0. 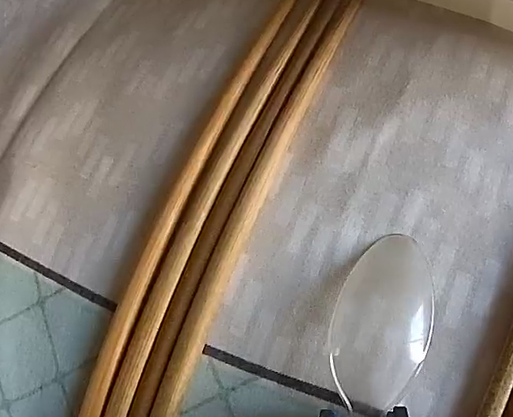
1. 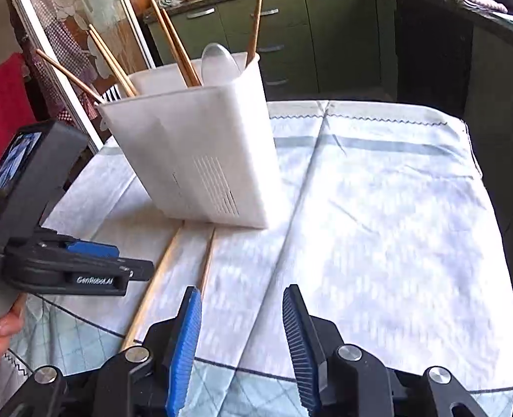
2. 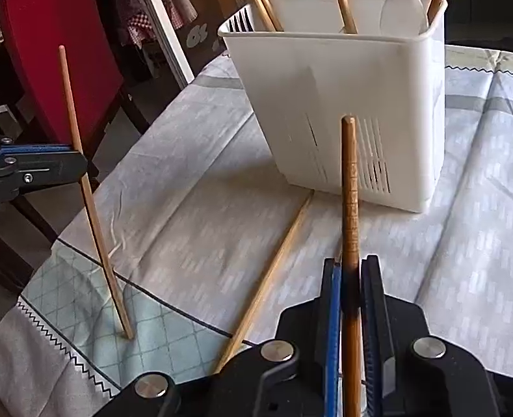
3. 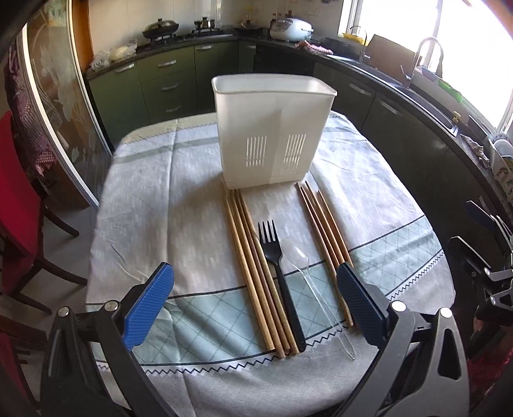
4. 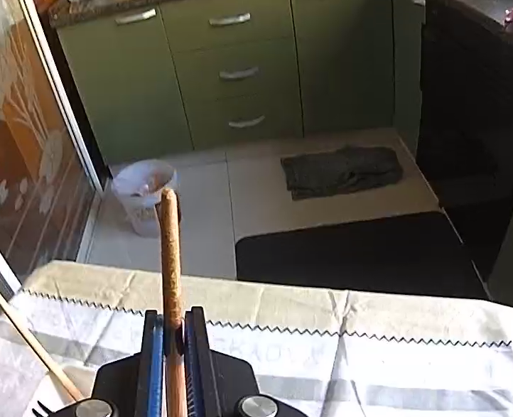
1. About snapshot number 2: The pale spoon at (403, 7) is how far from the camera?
Roughly 17.6 cm
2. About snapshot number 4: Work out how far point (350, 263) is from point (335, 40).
Roughly 82.6 cm
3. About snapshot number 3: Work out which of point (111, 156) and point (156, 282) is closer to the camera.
Point (156, 282)
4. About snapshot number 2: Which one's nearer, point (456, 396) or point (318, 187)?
Point (456, 396)
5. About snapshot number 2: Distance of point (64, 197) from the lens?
Roughly 178.4 cm
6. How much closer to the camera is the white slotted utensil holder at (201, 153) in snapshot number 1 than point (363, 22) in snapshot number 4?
128.5 cm
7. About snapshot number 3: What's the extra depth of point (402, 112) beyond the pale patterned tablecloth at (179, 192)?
Roughly 28.5 cm
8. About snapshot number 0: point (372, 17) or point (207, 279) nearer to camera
Point (207, 279)
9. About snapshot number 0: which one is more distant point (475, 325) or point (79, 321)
Point (79, 321)
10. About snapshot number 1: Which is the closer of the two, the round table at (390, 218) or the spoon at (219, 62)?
The spoon
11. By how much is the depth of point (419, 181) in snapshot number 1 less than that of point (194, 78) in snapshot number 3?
103.5 cm
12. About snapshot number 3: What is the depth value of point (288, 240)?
Roughly 25.8 cm
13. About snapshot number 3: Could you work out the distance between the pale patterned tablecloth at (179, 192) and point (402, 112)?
Roughly 87.6 cm
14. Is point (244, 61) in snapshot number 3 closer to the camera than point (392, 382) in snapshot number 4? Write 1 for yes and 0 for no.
0
